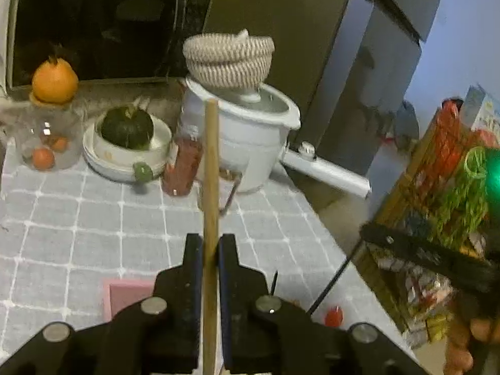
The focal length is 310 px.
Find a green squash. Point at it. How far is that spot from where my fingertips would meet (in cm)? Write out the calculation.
Where the fingertips would meet: at (209, 247), depth ≈ 13.1 cm
Green squash: at (127, 125), depth ≈ 54.2 cm
Forward = object depth - fingertip depth = 54.2 - 13.1 = 41.1 cm
Right of the fingertips ≈ -14.5 cm
Down from the fingertips ≈ -10.5 cm
Straight-line distance = √(forward² + right² + down²) = √(41.1² + (-14.5)² + (-10.5)²) = 44.8 cm
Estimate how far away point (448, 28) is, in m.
2.071
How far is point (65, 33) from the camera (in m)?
0.501
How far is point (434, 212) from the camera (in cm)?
55.1
